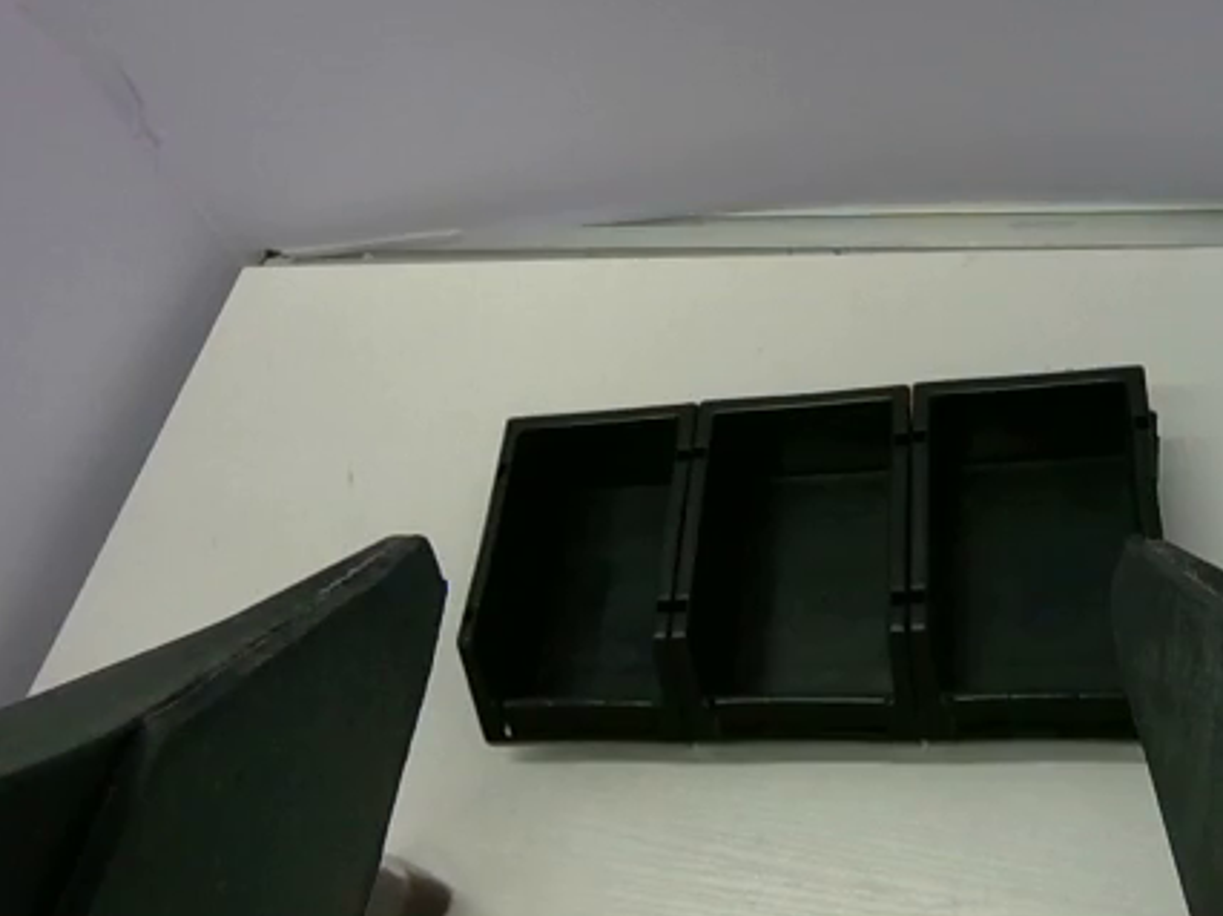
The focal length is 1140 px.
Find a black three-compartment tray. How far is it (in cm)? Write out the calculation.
Position in the image: (865, 564)
Endpoints: (806, 396), (811, 735)
Apparent span = sqrt((811 - 806)^2 + (735 - 396)^2) = 339 px
Real span ≈ 18.1 cm
Distance = focal length * real span / apparent span = 1140 * 18.1 / 339 = 60.9 cm
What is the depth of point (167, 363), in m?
0.912
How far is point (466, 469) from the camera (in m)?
0.765
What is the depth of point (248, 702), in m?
0.098
